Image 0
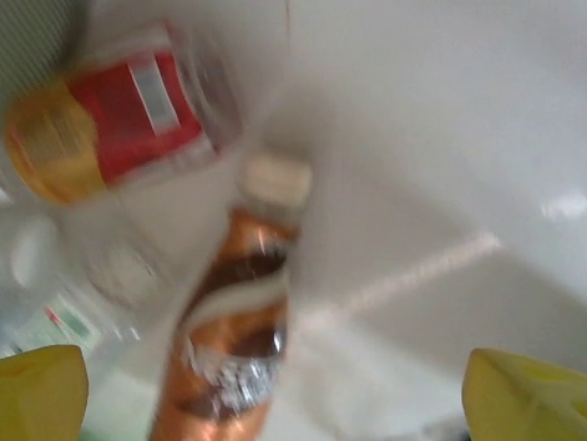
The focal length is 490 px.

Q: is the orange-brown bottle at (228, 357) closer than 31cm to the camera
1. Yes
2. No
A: 1
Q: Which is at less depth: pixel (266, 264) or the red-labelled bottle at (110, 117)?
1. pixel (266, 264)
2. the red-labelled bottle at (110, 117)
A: 2
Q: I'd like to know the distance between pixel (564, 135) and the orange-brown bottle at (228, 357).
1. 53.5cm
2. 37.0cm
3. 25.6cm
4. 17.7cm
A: 4
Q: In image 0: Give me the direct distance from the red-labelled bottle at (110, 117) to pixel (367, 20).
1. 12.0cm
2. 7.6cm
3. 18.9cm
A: 1
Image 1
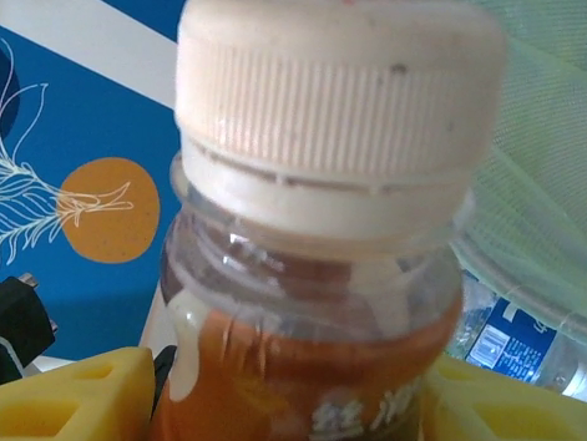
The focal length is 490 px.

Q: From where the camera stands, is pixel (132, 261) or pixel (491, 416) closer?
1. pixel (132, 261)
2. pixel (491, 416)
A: 2
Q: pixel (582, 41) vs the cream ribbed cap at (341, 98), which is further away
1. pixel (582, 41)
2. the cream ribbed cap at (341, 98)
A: 1
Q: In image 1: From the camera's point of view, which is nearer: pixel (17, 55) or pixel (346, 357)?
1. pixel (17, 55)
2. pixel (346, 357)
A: 2
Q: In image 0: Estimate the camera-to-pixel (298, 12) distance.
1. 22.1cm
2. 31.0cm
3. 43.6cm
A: 1
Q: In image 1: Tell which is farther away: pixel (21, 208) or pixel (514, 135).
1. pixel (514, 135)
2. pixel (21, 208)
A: 2
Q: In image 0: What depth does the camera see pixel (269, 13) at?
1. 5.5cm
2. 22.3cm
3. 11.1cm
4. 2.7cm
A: 2
